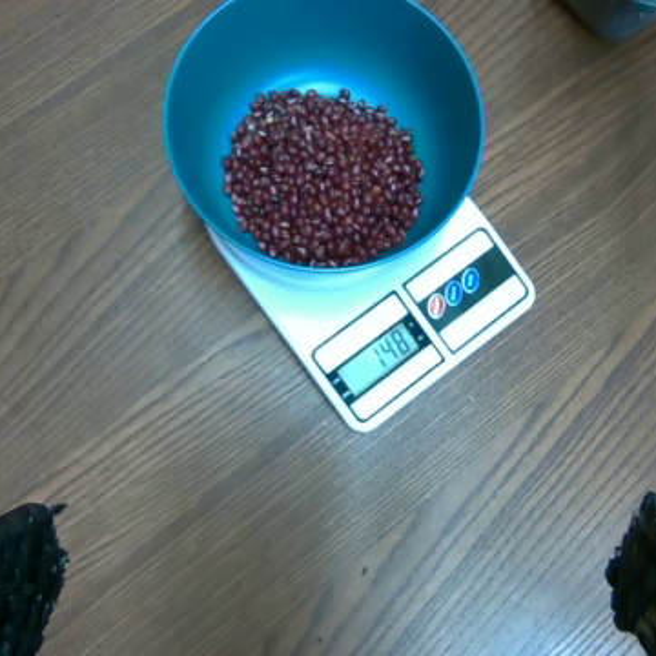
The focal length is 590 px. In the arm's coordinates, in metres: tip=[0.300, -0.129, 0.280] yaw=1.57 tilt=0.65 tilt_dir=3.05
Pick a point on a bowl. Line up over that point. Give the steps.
Bowl: at (370, 46)
Going straight down, the gripper lands at: (318, 467)
Error right in the image ~ 0.026 m
Error up in the image ~ 0.250 m
Image right, in the arm's axes = (cos(yaw), sin(yaw)) = (cos(1.57), sin(1.57)) = (0.001, 1.000)
Image up, in the arm's axes = (-sin(yaw), cos(yaw)) = (-1.000, 0.001)
Move = error right * image right + error up * image up = 0.026 * (0.001, 1.000) + 0.250 * (-1.000, 0.001) = (-0.250, 0.026) m
Target = tip + move = (0.300, -0.129) + (-0.250, 0.026) = (0.050, -0.103) m
Distance to move = sqrt((-0.250)**2 + 0.026**2) = 0.251 m
Already lined up (within 0.02 m)? 0.251 >= 0.02, so no
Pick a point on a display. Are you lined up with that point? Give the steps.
Display: at (381, 356)
Going straight down, the gripper lands at: (318, 467)
Error right in the image ~ 0.038 m
Error up in the image ~ 0.070 m
Image right, in the arm's axes = (cos(yaw), sin(yaw)) = (cos(1.57), sin(1.57)) = (0.001, 1.000)
Image up, in the arm's axes = (-sin(yaw), cos(yaw)) = (-1.000, 0.001)
Move = error right * image right + error up * image up = 0.038 * (0.001, 1.000) + 0.070 * (-1.000, 0.001) = (-0.070, 0.038) m
Target = tip + move = (0.300, -0.129) + (-0.070, 0.038) = (0.230, -0.091) m
Distance to move = sqrt((-0.070)**2 + 0.038**2) = 0.080 m
Lined up (within 0.02 m)? 0.080 >= 0.02, so no
